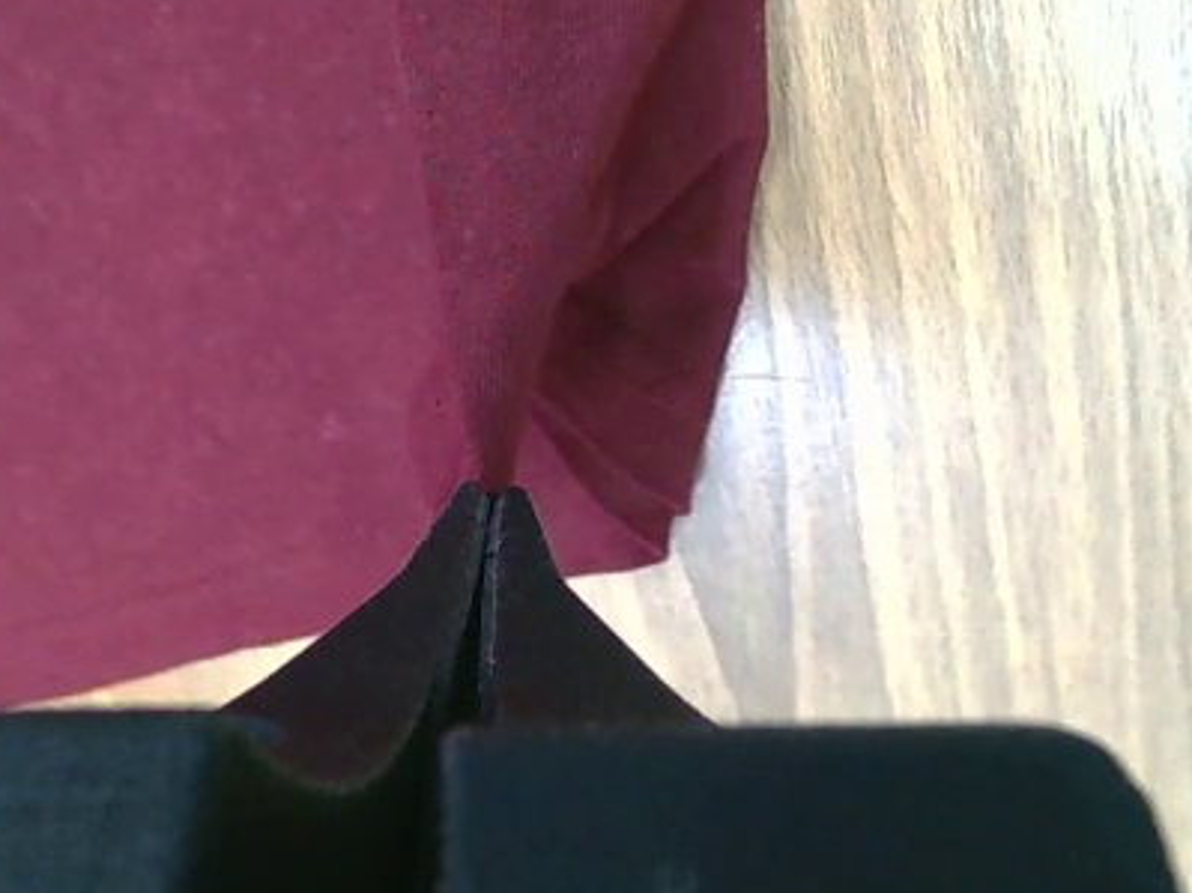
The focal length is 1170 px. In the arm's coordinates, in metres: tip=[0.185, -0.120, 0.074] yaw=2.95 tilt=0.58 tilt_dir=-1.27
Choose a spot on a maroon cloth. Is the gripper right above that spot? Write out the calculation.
Maroon cloth: pixel (168, 79)
Going straight down, the gripper lands at: (591, 372)
Offset right in the image ≈ -0.079 m
Offset up in the image ≈ 0.045 m
Image right, in the arm's axes = (cos(yaw), sin(yaw)) = (cos(2.95), sin(2.95)) = (-0.982, 0.190)
Image up, in the arm's axes = (-sin(yaw), cos(yaw)) = (-0.190, -0.982)
Move = offset right · image right + offset up · image up = -0.079 · (-0.982, 0.190) + 0.045 · (-0.190, -0.982) = (0.069, -0.059) m
Goal = tip + move = (0.185, -0.120) + (0.069, -0.059) = (0.254, -0.179) m
Distance to move = √(0.069² + (-0.059)²) = 0.091 m
Lined up (within 0.02 m)? 0.091 ≥ 0.02, so no
